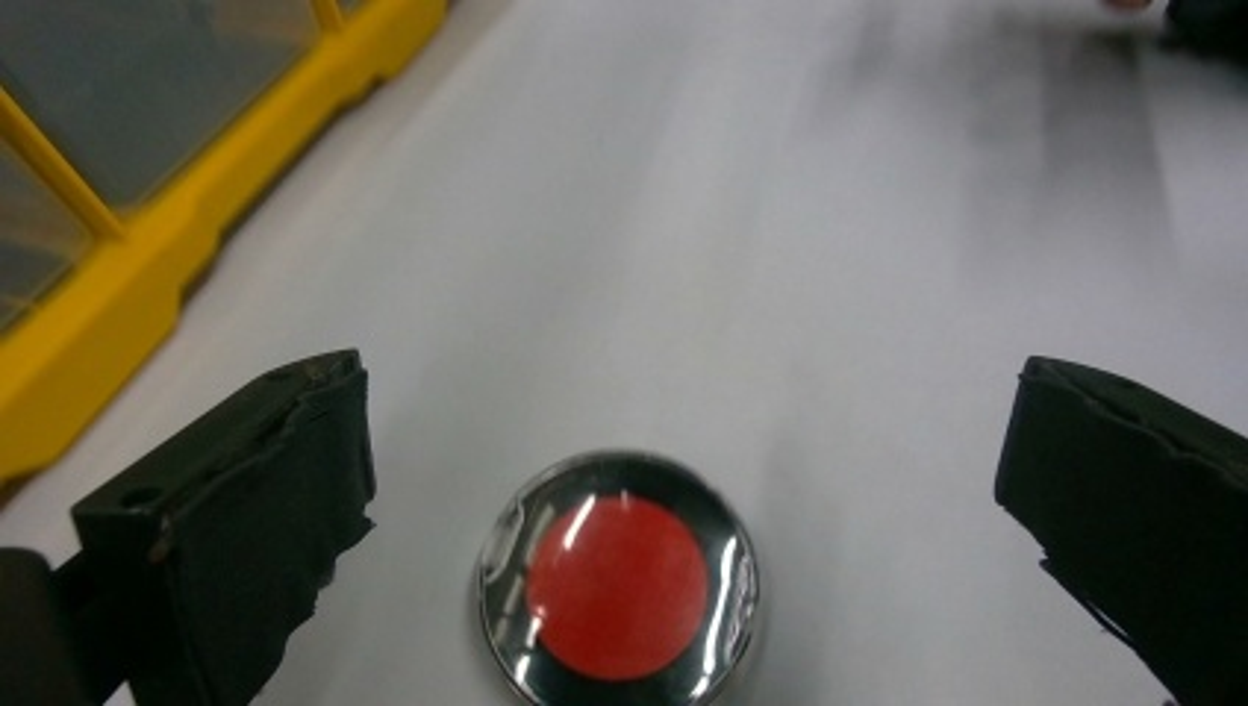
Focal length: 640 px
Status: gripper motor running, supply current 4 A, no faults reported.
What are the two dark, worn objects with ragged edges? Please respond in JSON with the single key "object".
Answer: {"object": "gripper fingers"}
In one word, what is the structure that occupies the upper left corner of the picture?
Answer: Frame
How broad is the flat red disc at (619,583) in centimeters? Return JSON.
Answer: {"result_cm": 3.9}
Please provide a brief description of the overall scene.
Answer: A round, shiny metallic object with a red circle at its centre rests on a pale surface, between two dark gripper fingers. A yellow frame with greyish panels is visible at the upper left. A dark, blurred object is partly visible at the upper right corner.
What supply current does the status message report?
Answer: 4 A
